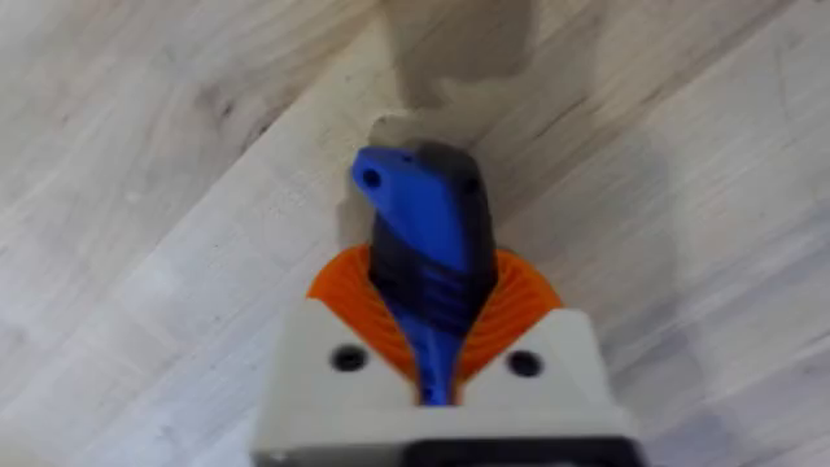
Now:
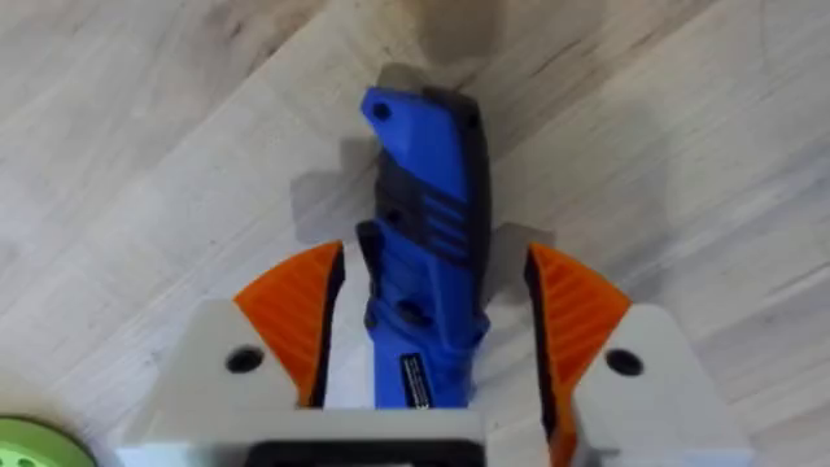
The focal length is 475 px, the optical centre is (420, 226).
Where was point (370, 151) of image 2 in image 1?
[371, 221]
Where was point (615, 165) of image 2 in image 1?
[629, 222]
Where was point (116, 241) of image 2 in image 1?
[120, 321]
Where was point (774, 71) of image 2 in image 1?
[796, 119]
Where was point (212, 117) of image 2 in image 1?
[208, 197]
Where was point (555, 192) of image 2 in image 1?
[568, 252]
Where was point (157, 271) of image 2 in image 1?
[163, 348]
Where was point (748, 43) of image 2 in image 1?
[765, 92]
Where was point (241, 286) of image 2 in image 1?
[248, 358]
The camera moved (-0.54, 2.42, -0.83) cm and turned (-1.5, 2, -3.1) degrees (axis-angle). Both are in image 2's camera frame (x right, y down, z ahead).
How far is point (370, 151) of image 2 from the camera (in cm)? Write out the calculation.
In image 1: (371, 221)
Lens distortion: small
Without the rotation = (371, 221) rotated by (1.5, -2, 3.1) degrees = (355, 205)
Disparity in y = 205 - 151 = 54 px
Pixels from centre = 205 - 226 = -21 px
Depth = (focal length × move down - pixels from centre × move ahead) / disparity = (475 × 2.42 - (-21) × (-0.83)) / 54 = (1149.5 - 17.43) / 54 = 1132.07 / 54 = 21.0 cm
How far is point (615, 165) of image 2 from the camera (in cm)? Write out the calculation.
In image 1: (629, 222)
Lens distortion: small
Without the rotation = (629, 222) rotated by (1.5, -2, 3.1) degrees = (610, 220)
Disparity in y = 220 - 165 = 55 px
Pixels from centre = 220 - 226 = -6 px
Depth = (focal length × move down - pixels from centre × move ahead) / disparity = (475 × 2.42 - (-6) × (-0.83)) / 55 = (1149.5 - 4.98) / 55 = 1144.52 / 55 = 20.8 cm
